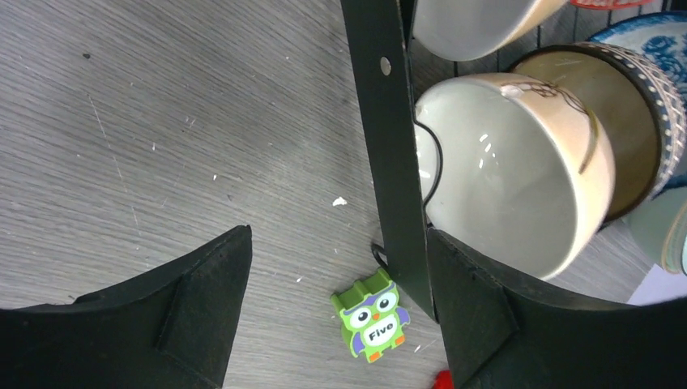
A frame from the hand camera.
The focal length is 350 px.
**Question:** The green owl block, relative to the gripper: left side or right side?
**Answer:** right

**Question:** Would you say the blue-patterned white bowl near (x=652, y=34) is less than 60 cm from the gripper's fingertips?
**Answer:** yes

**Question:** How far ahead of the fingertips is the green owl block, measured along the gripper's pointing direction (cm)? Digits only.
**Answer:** 1.9

